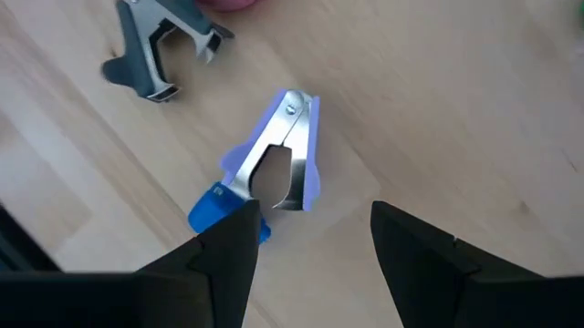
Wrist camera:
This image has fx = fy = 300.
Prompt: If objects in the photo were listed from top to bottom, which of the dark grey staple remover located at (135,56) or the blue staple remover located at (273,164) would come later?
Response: The blue staple remover

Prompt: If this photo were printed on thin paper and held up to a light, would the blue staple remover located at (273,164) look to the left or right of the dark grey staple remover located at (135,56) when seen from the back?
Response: Left

